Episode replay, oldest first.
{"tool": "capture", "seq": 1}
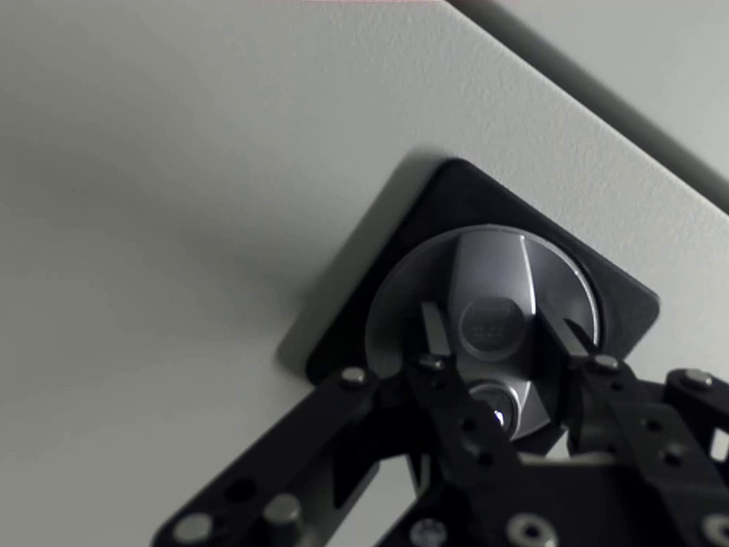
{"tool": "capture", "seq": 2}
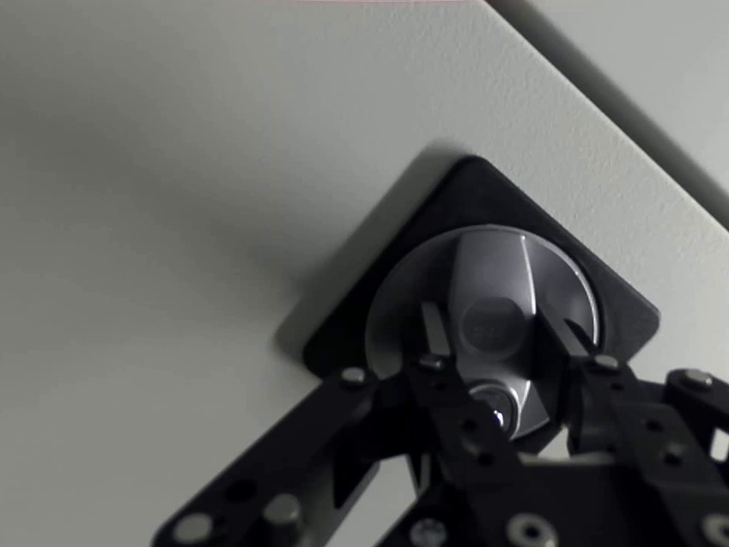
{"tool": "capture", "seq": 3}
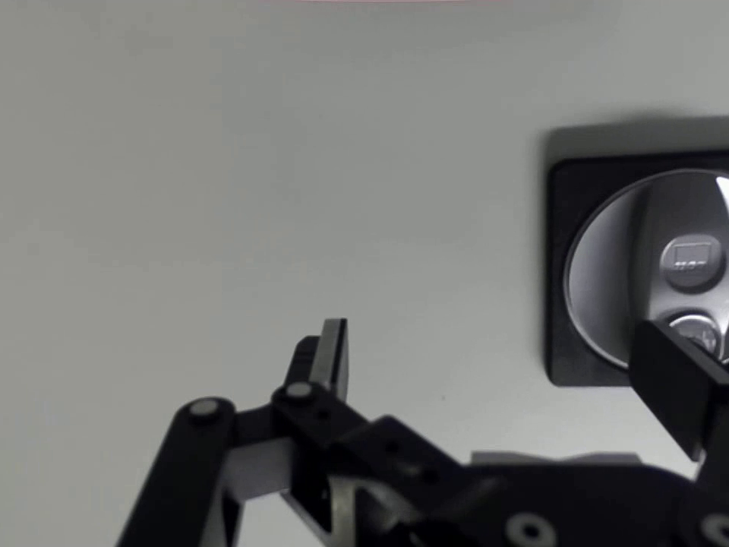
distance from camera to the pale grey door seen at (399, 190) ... 0.180 m.
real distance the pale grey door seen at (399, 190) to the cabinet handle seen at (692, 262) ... 0.097 m.
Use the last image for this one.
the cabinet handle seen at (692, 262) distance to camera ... 0.161 m.
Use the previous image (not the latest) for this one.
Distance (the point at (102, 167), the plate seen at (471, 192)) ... 0.104 m.
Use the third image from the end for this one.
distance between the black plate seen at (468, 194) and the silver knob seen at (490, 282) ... 0.026 m.
